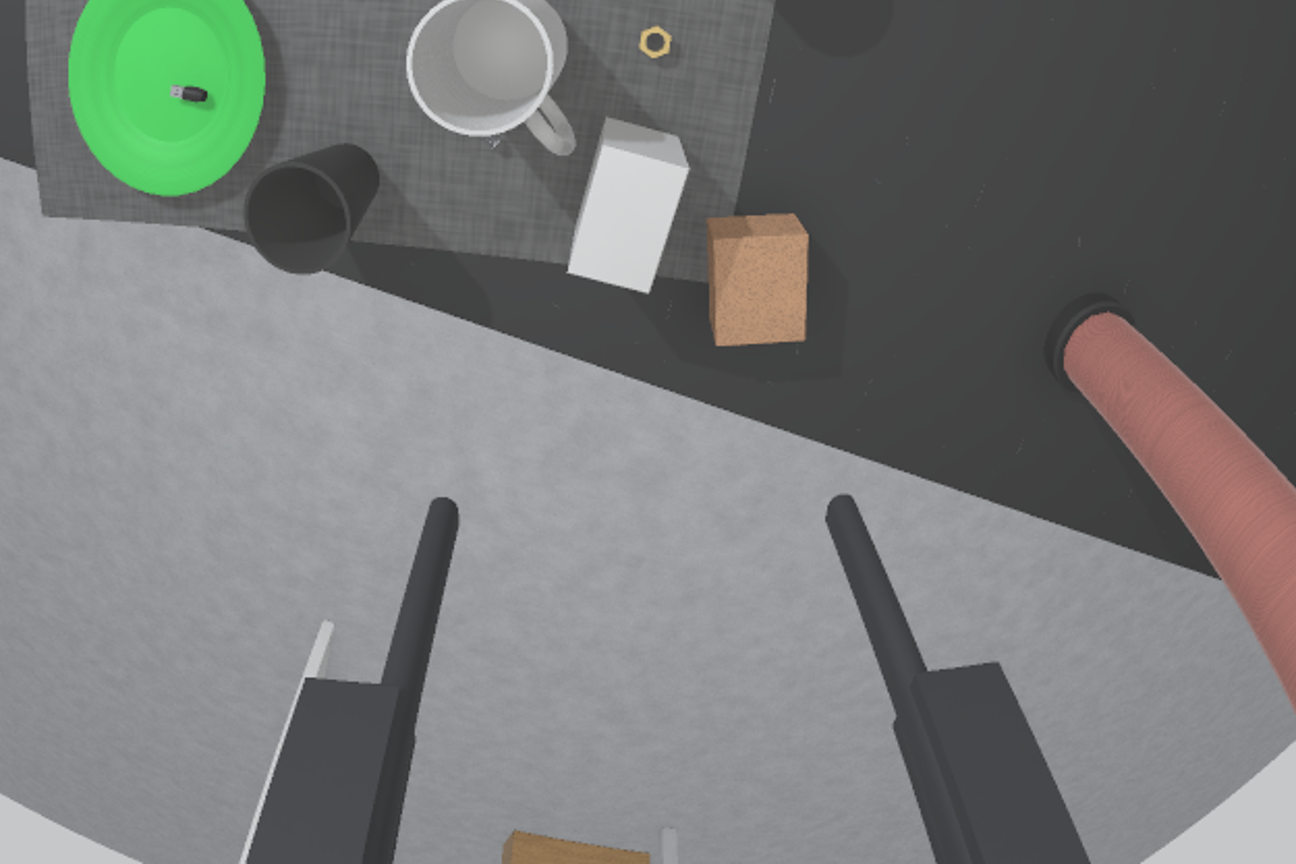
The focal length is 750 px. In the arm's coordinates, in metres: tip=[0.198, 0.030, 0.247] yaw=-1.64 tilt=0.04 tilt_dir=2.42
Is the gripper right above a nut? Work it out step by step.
Nut: at (660, 50)
Spot straight below the gripper: (630, 167)
Error right in the picture ≈ 0.019 m
Error up in the picture ≈ 0.060 m
Picture right, in the arm's axes = (cos(yaw), sin(yaw)) = (cos(-1.64), sin(-1.64)) = (-0.069, -0.998)
Picture up, in the arm's axes = (-sin(yaw), cos(yaw)) = (0.998, -0.069)
Move = error right × picture right + error up × picture up = 0.019 × (-0.069, -0.998) + 0.060 × (0.998, -0.069) = (0.059, -0.023) m
Goal = tip + move = (0.198, 0.030) + (0.059, -0.023) = (0.257, 0.007) m
Distance to move = √(0.059² + (-0.023)²) = 0.063 m
Lined up (within 0.02 m)? 0.063 ≥ 0.02, so no
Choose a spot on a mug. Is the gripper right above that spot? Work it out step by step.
Mug: at (492, 65)
Spot straight below the gripper: (630, 167)
Error right in the picture ≈ -0.093 m
Error up in the picture ≈ 0.051 m
Picture right, in the arm's axes = (cos(yaw), sin(yaw)) = (cos(-1.64), sin(-1.64)) = (-0.069, -0.998)
Picture up, in the arm's axes = (-sin(yaw), cos(yaw)) = (0.998, -0.069)
Move = error right × picture right + error up × picture up = -0.093 × (-0.069, -0.998) + 0.051 × (0.998, -0.069) = (0.057, 0.089) m
Goal = tip + move = (0.198, 0.030) + (0.057, 0.089) = (0.255, 0.119) m
Distance to move = √(0.057² + 0.089²) = 0.106 m
Lined up (within 0.02 m)? 0.106 ≥ 0.02, so no
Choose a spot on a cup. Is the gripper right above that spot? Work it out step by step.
Cup: at (310, 208)
Spot straight below the gripper: (630, 167)
Error right in the picture ≈ -0.228 m
Error up in the picture ≈ -0.041 m
Picture right, in the arm's axes = (cos(yaw), sin(yaw)) = (cos(-1.64), sin(-1.64)) = (-0.069, -0.998)
Picture up, in the arm's axes = (-sin(yaw), cos(yaw)) = (0.998, -0.069)
Move = error right × picture right + error up × picture up = -0.228 × (-0.069, -0.998) + (-0.041) × (0.998, -0.069) = (-0.025, 0.230) m
Goal = tip + move = (0.198, 0.030) + (-0.025, 0.230) = (0.173, 0.260) m
Distance to move = √((-0.025)² + 0.230²) = 0.231 m
Lined up (within 0.02 m)? 0.231 ≥ 0.02, so no
